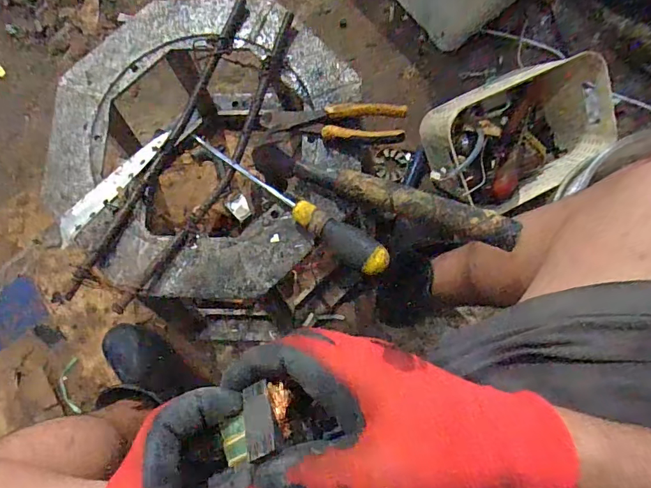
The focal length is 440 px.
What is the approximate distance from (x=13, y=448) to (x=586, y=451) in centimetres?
50.1

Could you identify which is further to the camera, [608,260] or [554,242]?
[554,242]

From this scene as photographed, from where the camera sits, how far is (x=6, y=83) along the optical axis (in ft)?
3.192

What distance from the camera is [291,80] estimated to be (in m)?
0.551

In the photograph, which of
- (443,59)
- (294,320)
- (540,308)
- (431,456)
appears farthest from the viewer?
(443,59)

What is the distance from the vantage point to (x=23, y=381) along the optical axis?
31.31 inches

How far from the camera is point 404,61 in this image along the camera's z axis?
94.6 cm

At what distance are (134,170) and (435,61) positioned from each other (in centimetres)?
69.0

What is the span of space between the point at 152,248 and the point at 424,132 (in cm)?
54.3

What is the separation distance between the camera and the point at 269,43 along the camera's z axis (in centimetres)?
55.7

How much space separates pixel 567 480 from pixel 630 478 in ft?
0.095

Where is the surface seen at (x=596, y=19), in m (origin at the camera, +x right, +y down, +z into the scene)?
(0.556, -0.464, 0.950)

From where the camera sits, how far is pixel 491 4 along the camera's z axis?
89.0 cm

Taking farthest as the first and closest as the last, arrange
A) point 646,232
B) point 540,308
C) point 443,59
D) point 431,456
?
point 443,59 > point 540,308 > point 646,232 > point 431,456

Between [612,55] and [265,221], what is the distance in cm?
86.5

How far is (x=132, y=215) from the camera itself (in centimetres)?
51.3

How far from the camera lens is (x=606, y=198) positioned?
439 mm

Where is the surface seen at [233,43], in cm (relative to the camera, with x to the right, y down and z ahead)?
(-12.0, -26.0, 55.9)

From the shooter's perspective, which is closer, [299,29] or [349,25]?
[299,29]

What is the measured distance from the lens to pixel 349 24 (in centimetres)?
95.6

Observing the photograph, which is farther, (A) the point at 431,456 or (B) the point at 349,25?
(B) the point at 349,25

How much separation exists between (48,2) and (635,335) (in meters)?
1.312

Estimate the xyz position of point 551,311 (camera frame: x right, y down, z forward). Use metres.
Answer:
(0.216, 0.065, 0.438)
